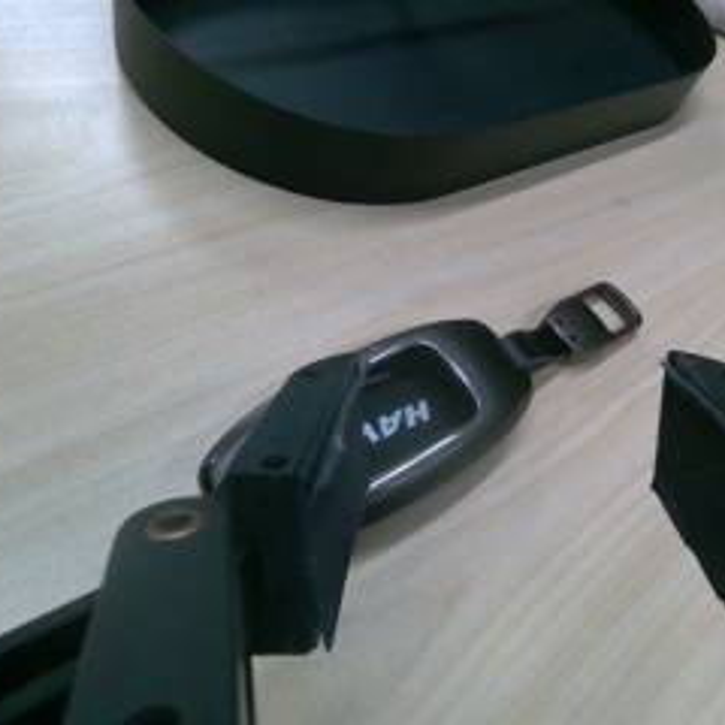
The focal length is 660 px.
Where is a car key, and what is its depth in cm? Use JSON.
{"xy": [448, 385], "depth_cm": 16.8}
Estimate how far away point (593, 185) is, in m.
0.273
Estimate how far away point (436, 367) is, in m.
0.170
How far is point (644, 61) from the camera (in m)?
0.354
